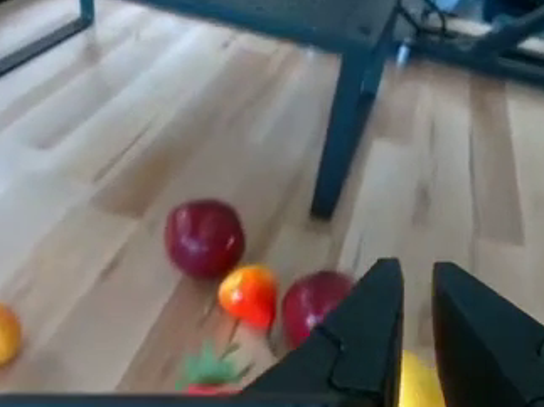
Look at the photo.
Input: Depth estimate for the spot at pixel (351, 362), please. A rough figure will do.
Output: 7 cm
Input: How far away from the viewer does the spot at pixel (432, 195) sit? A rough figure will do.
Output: 42 cm
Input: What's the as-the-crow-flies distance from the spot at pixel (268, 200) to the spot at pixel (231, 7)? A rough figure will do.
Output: 14 cm
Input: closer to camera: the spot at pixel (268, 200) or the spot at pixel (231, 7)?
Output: the spot at pixel (231, 7)
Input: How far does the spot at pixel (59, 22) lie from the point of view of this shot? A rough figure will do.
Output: 59 cm
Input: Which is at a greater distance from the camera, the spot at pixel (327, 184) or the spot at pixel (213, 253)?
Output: the spot at pixel (327, 184)
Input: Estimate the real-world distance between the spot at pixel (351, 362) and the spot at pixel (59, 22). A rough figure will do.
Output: 60 cm
